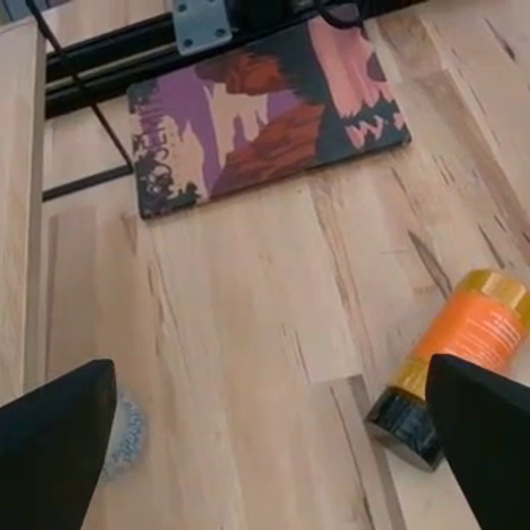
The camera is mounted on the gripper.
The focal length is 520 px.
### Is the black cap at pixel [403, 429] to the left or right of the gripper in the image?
right

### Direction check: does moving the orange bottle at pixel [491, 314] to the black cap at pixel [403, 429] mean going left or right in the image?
left

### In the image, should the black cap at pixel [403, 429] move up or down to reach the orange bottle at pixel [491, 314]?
up

